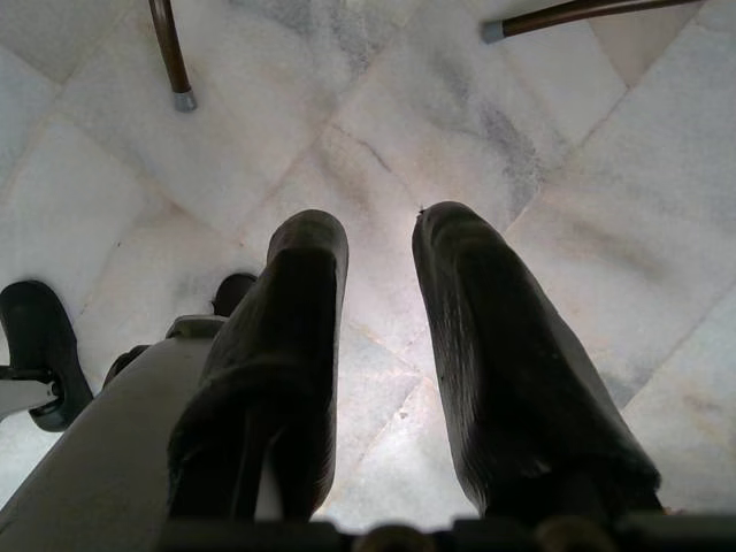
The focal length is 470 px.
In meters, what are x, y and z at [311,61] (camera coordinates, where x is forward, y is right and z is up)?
(0.615, -0.070, 0.277)

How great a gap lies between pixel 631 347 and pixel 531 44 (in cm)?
46.9

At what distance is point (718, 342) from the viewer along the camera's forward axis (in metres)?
0.716

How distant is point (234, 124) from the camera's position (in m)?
0.609

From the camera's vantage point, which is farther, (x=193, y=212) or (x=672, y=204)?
(x=672, y=204)

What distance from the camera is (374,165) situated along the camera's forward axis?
0.633 metres

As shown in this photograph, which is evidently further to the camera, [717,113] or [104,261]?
[717,113]

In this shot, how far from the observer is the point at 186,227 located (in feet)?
2.010

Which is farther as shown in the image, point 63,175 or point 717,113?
point 717,113

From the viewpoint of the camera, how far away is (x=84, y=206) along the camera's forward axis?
596mm

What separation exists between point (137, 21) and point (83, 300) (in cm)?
36.2

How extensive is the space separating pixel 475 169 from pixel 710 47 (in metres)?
0.388

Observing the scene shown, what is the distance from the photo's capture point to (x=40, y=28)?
0.576 m

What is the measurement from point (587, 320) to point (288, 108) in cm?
52.5

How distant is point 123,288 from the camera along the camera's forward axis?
61.0 cm

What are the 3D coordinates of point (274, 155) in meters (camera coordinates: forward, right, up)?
(0.618, -0.119, 0.153)

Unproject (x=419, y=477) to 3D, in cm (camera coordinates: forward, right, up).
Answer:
(68.4, 8.1, -30.3)

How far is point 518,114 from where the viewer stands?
649 millimetres

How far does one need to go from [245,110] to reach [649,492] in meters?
0.623

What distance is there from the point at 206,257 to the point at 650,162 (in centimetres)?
64.3

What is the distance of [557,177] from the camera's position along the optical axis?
26.11 inches
